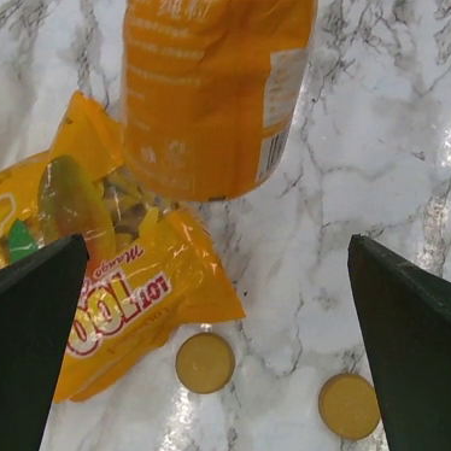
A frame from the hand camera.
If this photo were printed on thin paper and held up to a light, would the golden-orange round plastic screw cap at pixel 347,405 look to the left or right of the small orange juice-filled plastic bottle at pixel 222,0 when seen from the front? right
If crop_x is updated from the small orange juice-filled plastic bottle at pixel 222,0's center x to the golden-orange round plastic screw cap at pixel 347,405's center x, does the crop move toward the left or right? right
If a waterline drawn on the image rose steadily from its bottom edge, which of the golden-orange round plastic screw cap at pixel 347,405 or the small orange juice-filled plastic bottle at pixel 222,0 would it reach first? the golden-orange round plastic screw cap
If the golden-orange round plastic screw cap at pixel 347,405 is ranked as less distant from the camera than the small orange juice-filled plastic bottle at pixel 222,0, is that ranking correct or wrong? wrong
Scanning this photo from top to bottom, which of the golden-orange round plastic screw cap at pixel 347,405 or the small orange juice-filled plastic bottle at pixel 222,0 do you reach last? the golden-orange round plastic screw cap
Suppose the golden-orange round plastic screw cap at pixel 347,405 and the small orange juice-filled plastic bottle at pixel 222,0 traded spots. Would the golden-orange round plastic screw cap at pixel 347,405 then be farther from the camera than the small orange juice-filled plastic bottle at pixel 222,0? no
